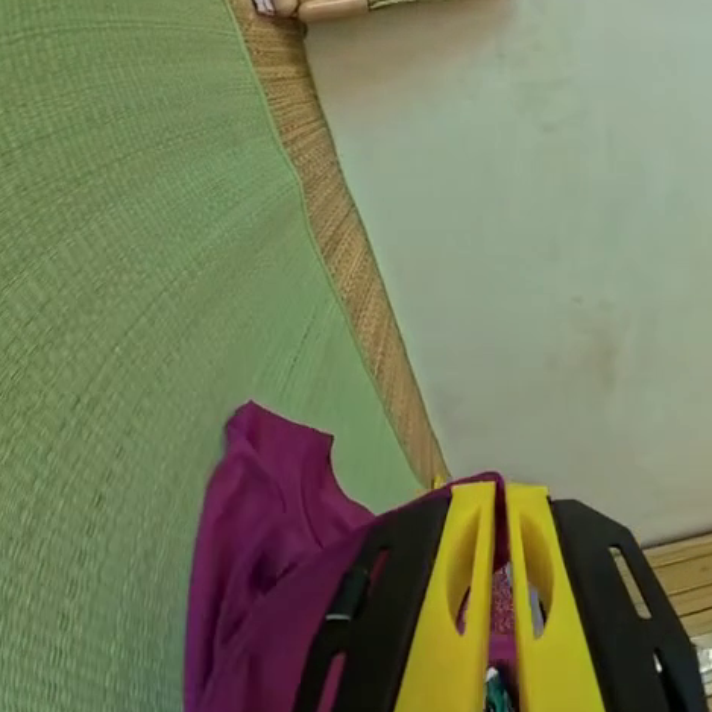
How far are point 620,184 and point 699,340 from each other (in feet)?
1.771

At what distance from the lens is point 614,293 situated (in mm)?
959

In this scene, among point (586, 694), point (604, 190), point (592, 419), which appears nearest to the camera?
point (586, 694)

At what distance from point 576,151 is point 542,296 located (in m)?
0.359

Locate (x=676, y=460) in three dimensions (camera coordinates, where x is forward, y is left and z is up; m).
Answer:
(1.232, -1.157, -0.321)

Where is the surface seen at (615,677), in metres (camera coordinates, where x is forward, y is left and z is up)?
(0.046, -0.040, -0.051)

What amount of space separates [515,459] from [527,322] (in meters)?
0.510

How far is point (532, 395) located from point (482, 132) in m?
0.718

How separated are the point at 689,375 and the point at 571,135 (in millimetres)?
804

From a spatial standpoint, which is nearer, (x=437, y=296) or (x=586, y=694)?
(x=586, y=694)

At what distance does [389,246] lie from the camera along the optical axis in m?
0.987

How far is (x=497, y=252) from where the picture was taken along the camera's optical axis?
0.961 metres

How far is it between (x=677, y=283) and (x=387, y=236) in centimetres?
72.4

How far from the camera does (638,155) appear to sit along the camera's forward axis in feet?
2.536

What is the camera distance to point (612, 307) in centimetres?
97.8

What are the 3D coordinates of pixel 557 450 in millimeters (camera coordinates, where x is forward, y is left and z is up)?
(1268, -653, -287)

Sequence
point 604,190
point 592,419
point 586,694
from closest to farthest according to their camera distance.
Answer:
point 586,694
point 604,190
point 592,419

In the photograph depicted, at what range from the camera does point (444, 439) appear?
1.291 m

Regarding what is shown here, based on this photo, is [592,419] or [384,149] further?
[592,419]

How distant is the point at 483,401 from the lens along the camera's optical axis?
119.6cm

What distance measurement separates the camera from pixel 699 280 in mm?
885

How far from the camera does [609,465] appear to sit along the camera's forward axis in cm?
128.0

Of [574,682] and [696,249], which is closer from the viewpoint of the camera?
[574,682]
